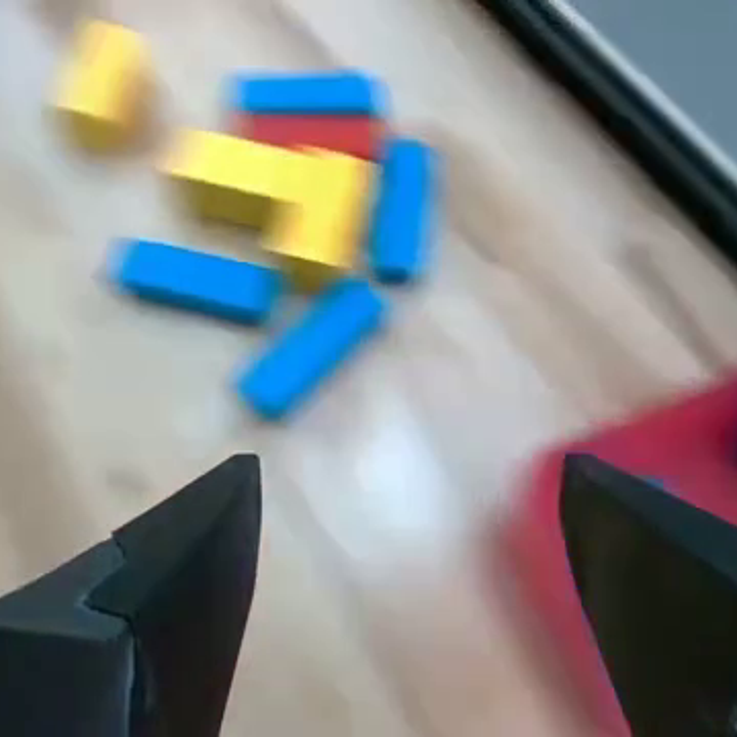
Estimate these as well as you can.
Tap the grainy-faced yellow block @ (234, 172) on its right side, camera view. Does the grainy-faced yellow block @ (234, 172) end up farther or closer, relative to the red block @ (347, 134)?
farther

Which is horizontally closer to the image's left edge, the grainy-faced yellow block @ (234, 172) or the red block @ (347, 134)?
the grainy-faced yellow block

